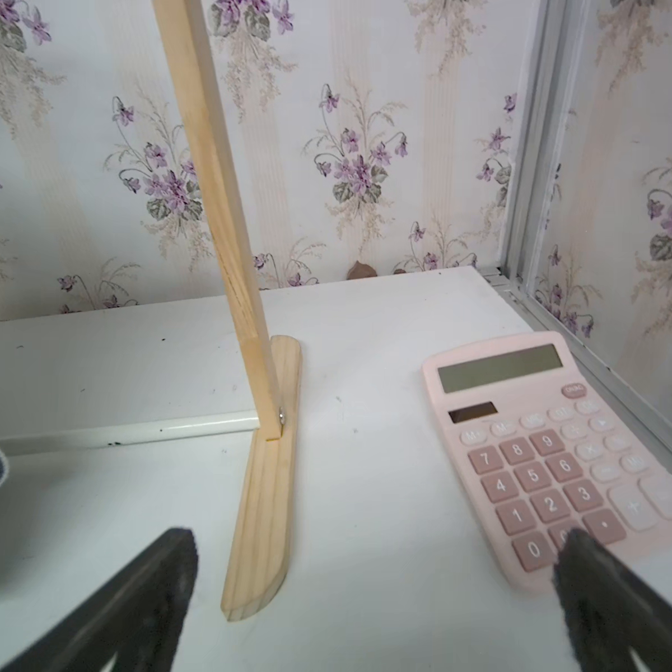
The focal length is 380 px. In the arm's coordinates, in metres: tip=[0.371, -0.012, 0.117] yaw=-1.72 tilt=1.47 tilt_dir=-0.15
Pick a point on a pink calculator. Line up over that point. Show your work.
Pink calculator: at (555, 470)
Going straight down, the gripper lands: below the image
Error right in the image ~ 0.104 m
Error up in the image ~ 0.093 m
Image right, in the arm's axes = (cos(yaw), sin(yaw)) = (cos(-1.72), sin(-1.72)) = (-0.149, -0.989)
Image up, in the arm's axes = (-sin(yaw), cos(yaw)) = (0.989, -0.149)
Move = error right * image right + error up * image up = 0.104 * (-0.149, -0.989) + 0.093 * (0.989, -0.149) = (0.076, -0.117) m
Target = tip + move = (0.371, -0.012) + (0.076, -0.117) = (0.447, -0.129) m
Distance to move = sqrt(0.076**2 + (-0.117)**2) = 0.140 m
Lined up before the move (within 0.02 m)? 0.140 >= 0.02, so no
